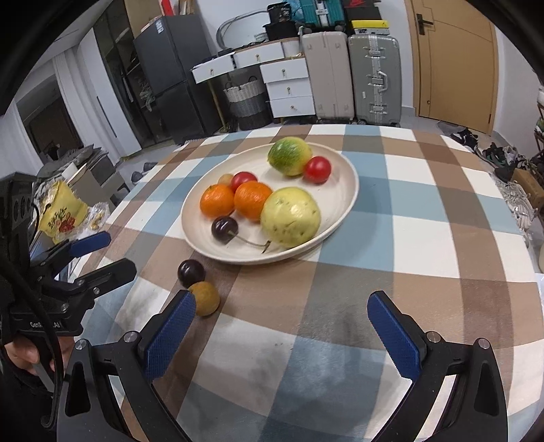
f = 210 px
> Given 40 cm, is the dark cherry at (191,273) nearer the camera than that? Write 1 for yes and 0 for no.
1
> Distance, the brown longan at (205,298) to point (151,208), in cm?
Straight line: 26.3 cm.
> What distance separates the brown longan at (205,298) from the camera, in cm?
I'd estimate 16.6 cm.
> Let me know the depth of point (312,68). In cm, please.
Looks like 124.5 cm.
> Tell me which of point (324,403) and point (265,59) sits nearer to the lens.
Point (324,403) is closer to the camera.
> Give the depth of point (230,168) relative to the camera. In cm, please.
Depth: 31.5 cm.
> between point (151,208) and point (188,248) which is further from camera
Farther: point (151,208)
